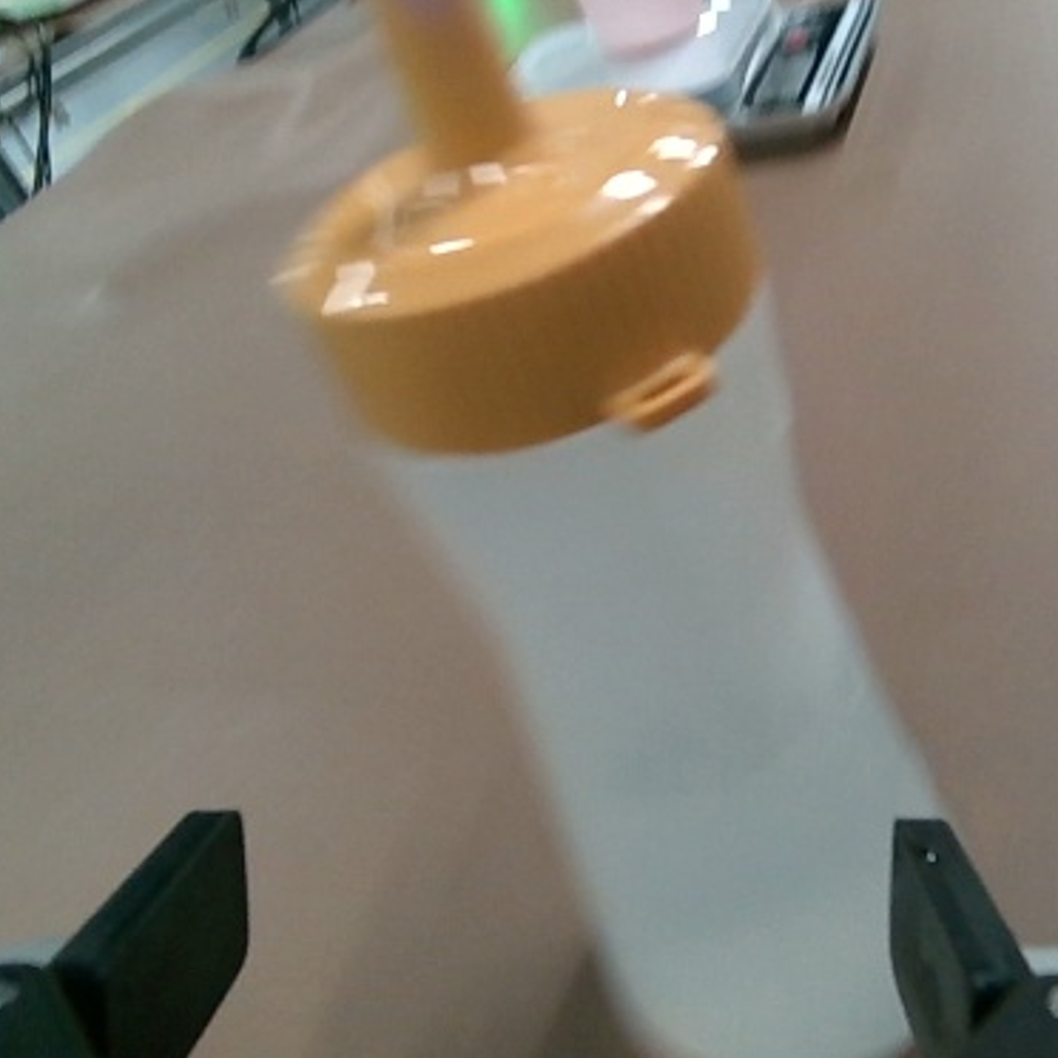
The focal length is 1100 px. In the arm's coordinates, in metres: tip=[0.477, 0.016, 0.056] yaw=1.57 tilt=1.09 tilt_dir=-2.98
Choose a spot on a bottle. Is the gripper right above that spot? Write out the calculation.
Bottle: at (647, 695)
Going straight down, the gripper lands at: (689, 1030)
Gap right in the picture: about 0.013 m (measured in the arm's xy plane; from this camera angle, the point appears left of the landing spot)
Gap up in the picture: about 0.019 m
Picture right, in the arm's axes = (cos(yaw), sin(yaw)) = (cos(1.57), sin(1.57)) = (0.001, 1.000)
Picture up, in the arm's axes = (-sin(yaw), cos(yaw)) = (-1.000, 0.001)
Move = gap right * picture right + gap up * picture up = 0.013 * (0.001, 1.000) + 0.019 * (-1.000, 0.001) = (-0.019, 0.013) m
New position = tip + move = (0.477, 0.016) + (-0.019, 0.013) = (0.458, 0.029) m
Distance to move = sqrt((-0.019)^2 + 0.013^2) = 0.023 m
Lined up (within 0.02 m)? 0.023 >= 0.02, so no
